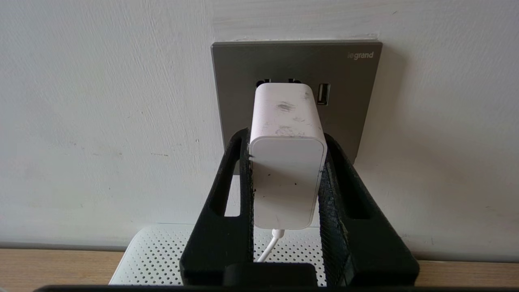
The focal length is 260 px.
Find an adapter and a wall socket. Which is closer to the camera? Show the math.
Adapter: at (287, 162), depth ≈ 10.4 cm
Wall socket: at (296, 65), depth ≈ 12.9 cm
Comparison: 10.4 < 12.9
Closer: adapter
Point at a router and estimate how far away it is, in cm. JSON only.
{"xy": [162, 256], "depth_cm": 20.2}
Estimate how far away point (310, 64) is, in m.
0.129
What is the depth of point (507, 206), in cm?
19.9
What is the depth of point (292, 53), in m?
0.126
